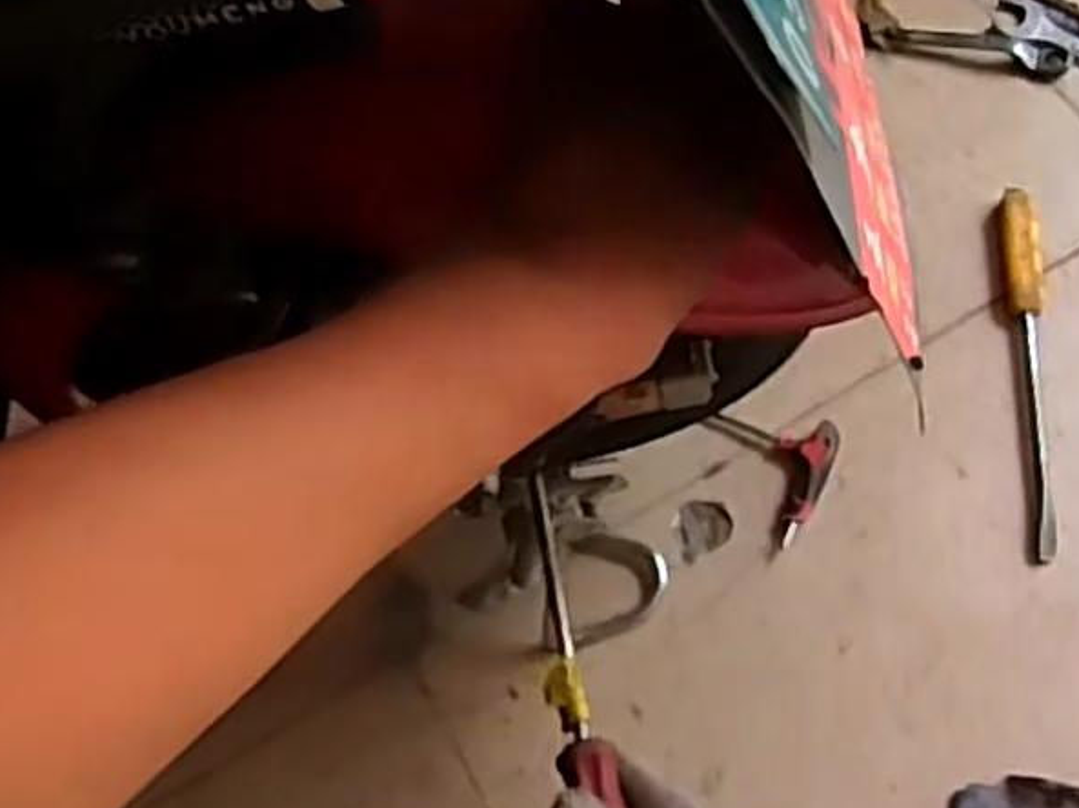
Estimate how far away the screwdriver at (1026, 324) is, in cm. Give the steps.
Edge pixels: (1012, 187), (1052, 564)
Actual span parallel to the image plane ≈ 24.5 cm
Apparent span = √((1052 - 1012)² + (564 - 187)²) = 379 px
Focal length ≈ 1290 px
Depth = focal length × actual span / apparent span = 1290 × 24.5 / 379 = 83.4 cm
